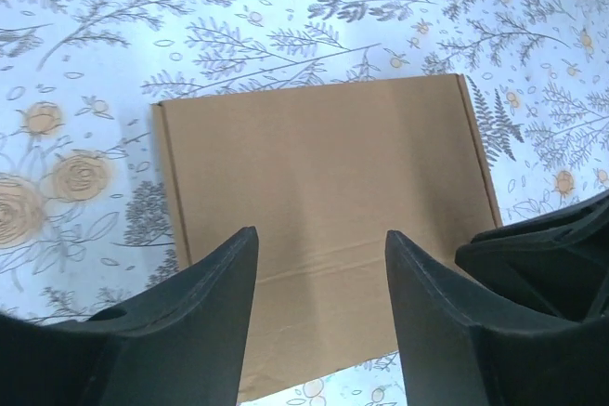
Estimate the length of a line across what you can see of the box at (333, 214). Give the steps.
Actual size ≈ 15.9 cm
Endpoints: (301, 88), (369, 357)
Apparent size = √((369 - 301)² + (357 - 88)²) = 277 px
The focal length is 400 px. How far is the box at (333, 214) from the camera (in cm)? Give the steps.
Depth = focal length · actual size / apparent size = 400 · 15.9 / 277 = 23.0 cm
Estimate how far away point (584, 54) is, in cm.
36.8
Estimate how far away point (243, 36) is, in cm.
27.0
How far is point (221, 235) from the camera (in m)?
0.210
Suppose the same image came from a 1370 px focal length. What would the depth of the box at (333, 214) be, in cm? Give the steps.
Depth = focal length · actual size / apparent size = 1370 · 15.9 / 277 = 78.6 cm
